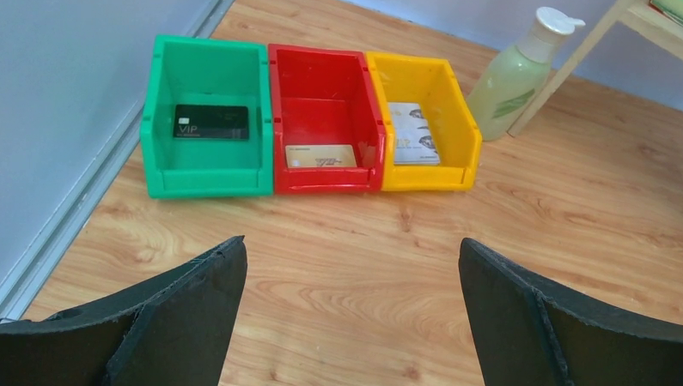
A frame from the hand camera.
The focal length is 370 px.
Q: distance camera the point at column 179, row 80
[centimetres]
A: 45.5 cm.
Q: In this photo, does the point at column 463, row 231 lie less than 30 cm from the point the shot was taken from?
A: No.
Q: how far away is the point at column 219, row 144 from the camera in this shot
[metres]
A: It's about 0.450 m away.
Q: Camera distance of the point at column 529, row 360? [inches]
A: Approximately 3.4 in.
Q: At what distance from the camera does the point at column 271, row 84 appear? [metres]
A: 0.410 m from the camera.
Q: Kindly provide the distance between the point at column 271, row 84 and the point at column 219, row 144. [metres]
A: It comes to 0.100 m.
